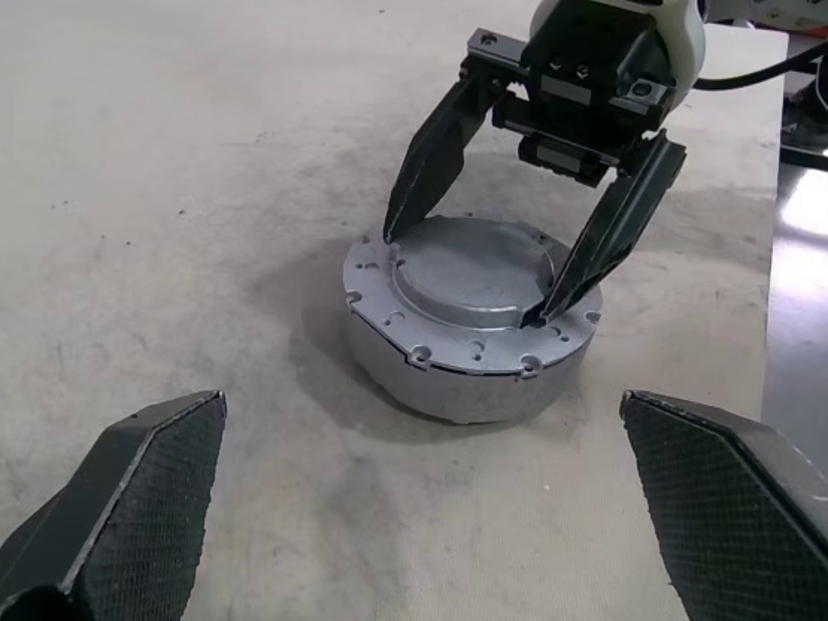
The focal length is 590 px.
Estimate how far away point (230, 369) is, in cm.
22.2
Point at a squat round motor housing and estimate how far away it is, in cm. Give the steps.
Position in the image: (440, 297)
Edges: (348, 320), (597, 320)
Apparent size = 597 - 348 = 249 px
Real size: about 8.6 cm
Depth = focal length * real size / apparent size = 590 * 8.6 / 249 = 20.4 cm
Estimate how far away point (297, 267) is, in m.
0.263
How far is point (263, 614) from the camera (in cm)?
16.3
